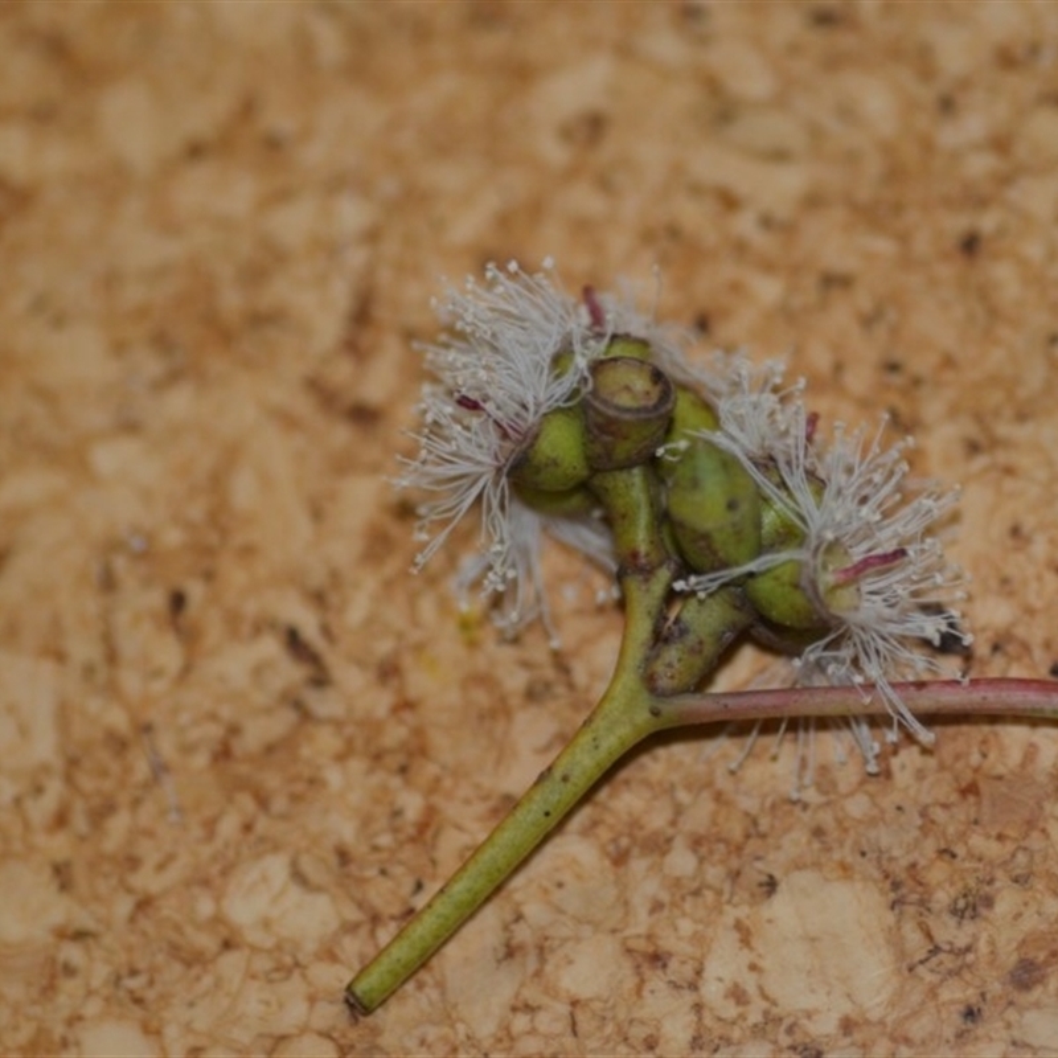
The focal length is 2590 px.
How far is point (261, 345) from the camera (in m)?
0.118
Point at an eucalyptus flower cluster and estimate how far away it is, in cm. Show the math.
Pixel: (669, 544)
Edge pixels: (426, 385), (1056, 713)
Apparent size = √((1056 - 426)² + (713 - 385)²) = 710 px
Actual size ≈ 2.8 cm
Depth = focal length · actual size / apparent size = 2590 · 2.8 / 710 = 10.2 cm
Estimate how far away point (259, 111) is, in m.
0.124
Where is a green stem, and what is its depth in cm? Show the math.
Pixel: (568, 769)
Edge pixels: (369, 1011), (655, 507)
Apparent size = √((655 - 369)² + (1011 - 507)²) = 579 px
Actual size ≈ 2.2 cm
Depth = focal length · actual size / apparent size = 2590 · 2.2 / 579 = 9.8 cm
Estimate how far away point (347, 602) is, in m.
0.112
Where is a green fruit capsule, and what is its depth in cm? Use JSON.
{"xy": [712, 507], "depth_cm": 9.8}
